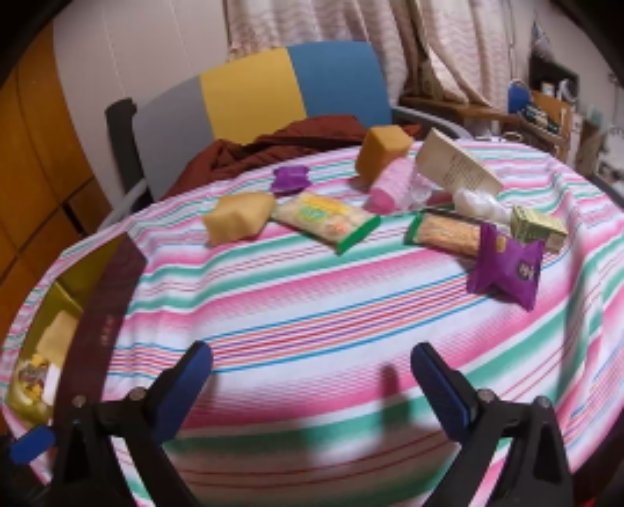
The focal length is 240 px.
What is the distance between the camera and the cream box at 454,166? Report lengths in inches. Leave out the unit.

7.7

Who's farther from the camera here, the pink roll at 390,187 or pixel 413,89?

pixel 413,89

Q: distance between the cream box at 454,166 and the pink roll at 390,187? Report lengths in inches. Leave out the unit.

3.0

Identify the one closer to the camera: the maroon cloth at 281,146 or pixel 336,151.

pixel 336,151

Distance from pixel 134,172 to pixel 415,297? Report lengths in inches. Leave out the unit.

49.6

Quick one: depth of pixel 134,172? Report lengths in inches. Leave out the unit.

33.6

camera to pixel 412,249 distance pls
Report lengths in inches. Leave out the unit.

7.9

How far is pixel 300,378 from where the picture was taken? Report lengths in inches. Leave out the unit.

5.3

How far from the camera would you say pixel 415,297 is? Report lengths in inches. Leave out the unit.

6.4

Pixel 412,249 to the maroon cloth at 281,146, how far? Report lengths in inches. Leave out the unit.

17.6

